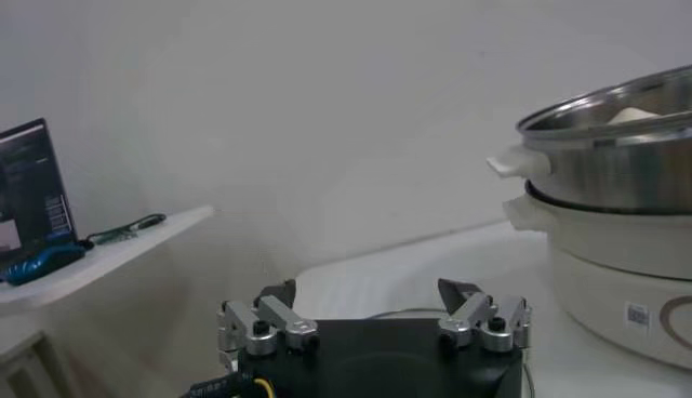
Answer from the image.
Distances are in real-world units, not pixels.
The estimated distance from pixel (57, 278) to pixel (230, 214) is 15.2in.
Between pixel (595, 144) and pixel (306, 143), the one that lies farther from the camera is pixel (306, 143).
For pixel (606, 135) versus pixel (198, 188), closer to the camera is pixel (606, 135).
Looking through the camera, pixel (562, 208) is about 12.8in away.
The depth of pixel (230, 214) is 31.5in.
